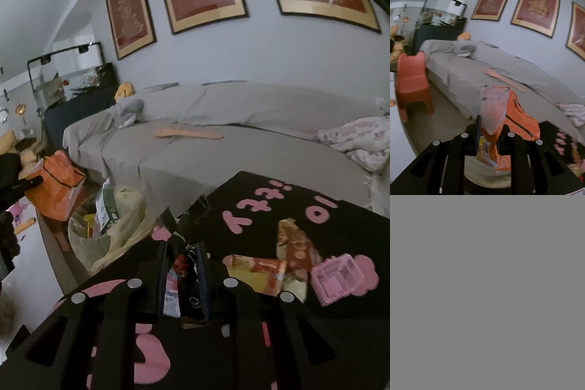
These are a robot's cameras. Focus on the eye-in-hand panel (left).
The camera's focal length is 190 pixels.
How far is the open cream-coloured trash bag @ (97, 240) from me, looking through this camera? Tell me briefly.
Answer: Roughly 0.359 m.
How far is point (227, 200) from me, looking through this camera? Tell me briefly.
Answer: Roughly 0.439 m.
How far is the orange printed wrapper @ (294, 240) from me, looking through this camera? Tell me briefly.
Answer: Roughly 0.260 m.
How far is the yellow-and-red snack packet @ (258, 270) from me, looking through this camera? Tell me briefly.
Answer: Roughly 0.238 m.
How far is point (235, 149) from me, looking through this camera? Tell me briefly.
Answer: Roughly 0.765 m.
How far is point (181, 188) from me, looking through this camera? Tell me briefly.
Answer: Roughly 0.732 m.
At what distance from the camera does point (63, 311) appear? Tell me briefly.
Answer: Somewhere near 0.048 m.
